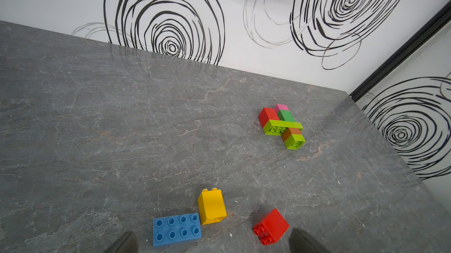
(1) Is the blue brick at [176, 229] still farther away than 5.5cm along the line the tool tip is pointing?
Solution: Yes.
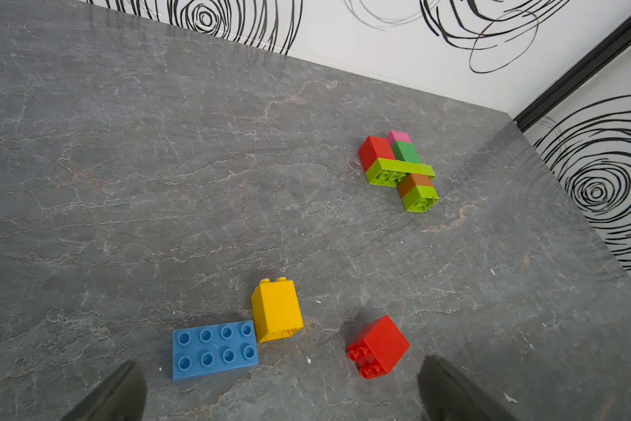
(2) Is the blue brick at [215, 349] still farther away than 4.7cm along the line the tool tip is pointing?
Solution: Yes.
